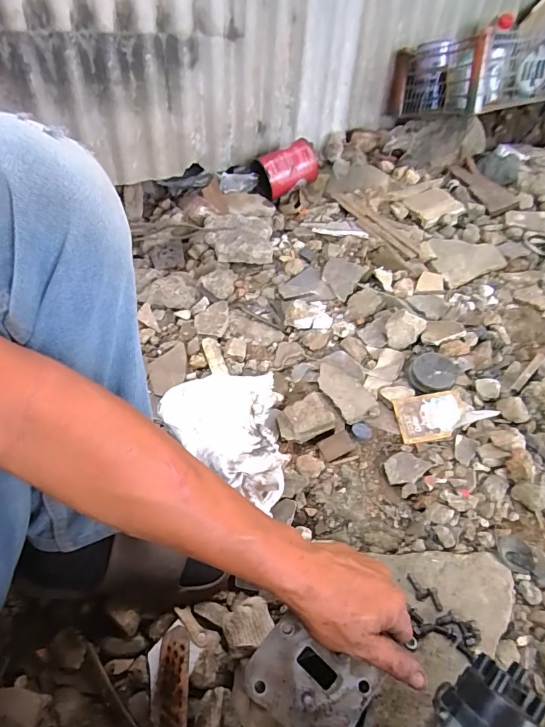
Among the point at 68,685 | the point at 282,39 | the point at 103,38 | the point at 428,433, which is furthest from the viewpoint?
the point at 282,39

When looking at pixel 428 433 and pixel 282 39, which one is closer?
pixel 428 433

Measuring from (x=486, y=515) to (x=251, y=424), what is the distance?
13.34 inches

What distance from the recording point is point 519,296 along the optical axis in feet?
2.730

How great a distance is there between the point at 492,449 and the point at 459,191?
0.679 meters

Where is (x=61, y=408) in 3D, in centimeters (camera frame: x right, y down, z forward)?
(-13.1, 3.0, 24.9)

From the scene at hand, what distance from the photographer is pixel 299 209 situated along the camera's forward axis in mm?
1012

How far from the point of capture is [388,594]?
32.9cm

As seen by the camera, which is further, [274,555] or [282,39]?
[282,39]

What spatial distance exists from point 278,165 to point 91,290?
788 millimetres

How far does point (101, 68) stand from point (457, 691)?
43.40 inches

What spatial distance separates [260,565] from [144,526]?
0.295ft

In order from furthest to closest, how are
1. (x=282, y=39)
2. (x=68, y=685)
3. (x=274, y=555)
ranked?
(x=282, y=39)
(x=68, y=685)
(x=274, y=555)

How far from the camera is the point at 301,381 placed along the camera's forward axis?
27.74 inches

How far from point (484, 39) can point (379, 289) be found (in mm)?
584

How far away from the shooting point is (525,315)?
806 millimetres

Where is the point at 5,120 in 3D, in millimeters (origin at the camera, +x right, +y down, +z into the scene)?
(-166, -147, 260)

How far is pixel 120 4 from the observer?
0.809 metres

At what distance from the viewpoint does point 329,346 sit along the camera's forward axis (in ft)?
2.498

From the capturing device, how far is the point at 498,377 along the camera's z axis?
2.340 feet

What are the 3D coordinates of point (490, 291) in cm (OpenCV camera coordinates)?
(41.2, -13.0, 84.9)

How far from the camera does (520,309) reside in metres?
0.813

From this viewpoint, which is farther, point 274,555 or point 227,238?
point 227,238
